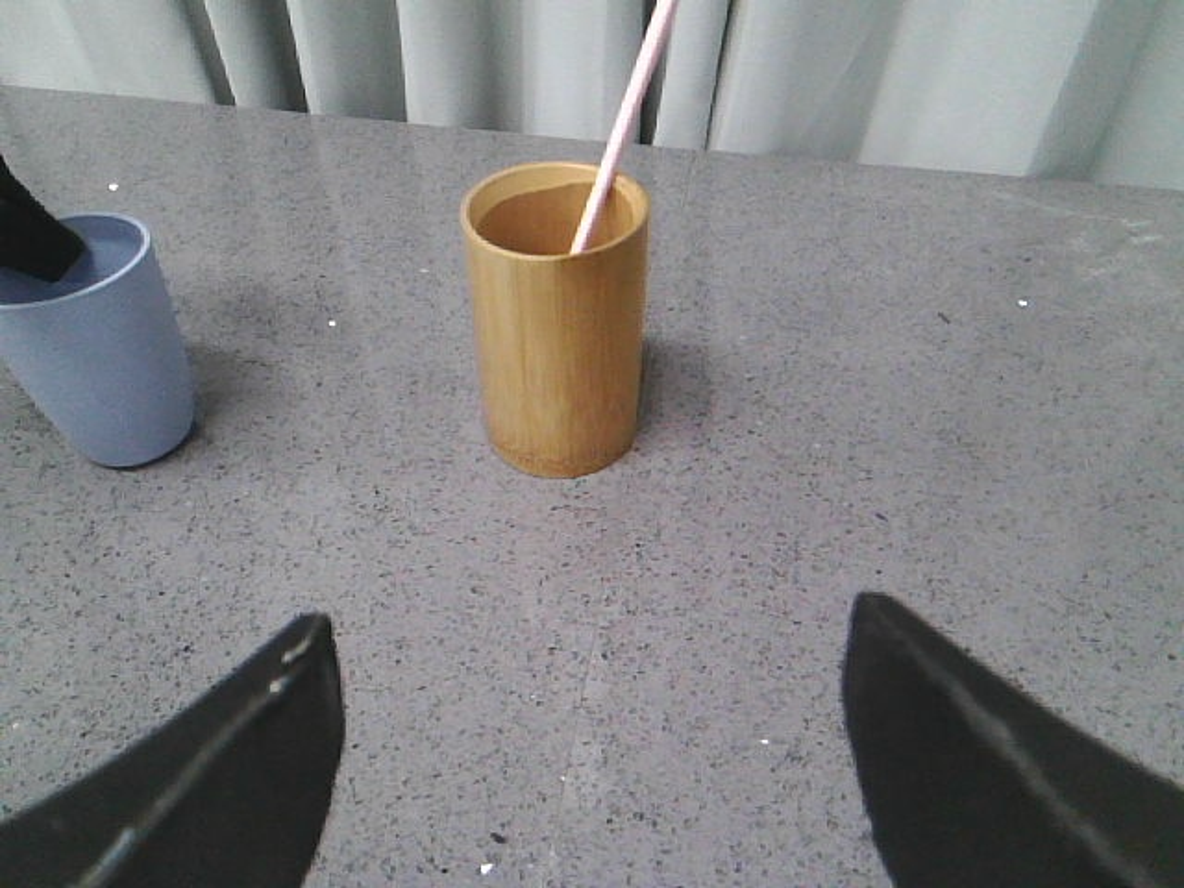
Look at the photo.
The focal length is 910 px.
[request] the tan bamboo cup how wide
(in centimetres) Format: JSON
[reply] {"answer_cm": 7.5}
[request] Measure the straight-line distance from the tan bamboo cup at <557, 315> to the pale pink chopstick at <589, 208>. (in centimetres) Format: JSON
[reply] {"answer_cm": 6.4}
[request] Give me the range from the camera to the tan bamboo cup. (in centimetres) Format: JSON
[reply] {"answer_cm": 37.5}
[request] Before I go further, how long is the tan bamboo cup (centimetres)? Format: JSON
[reply] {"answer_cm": 14.6}
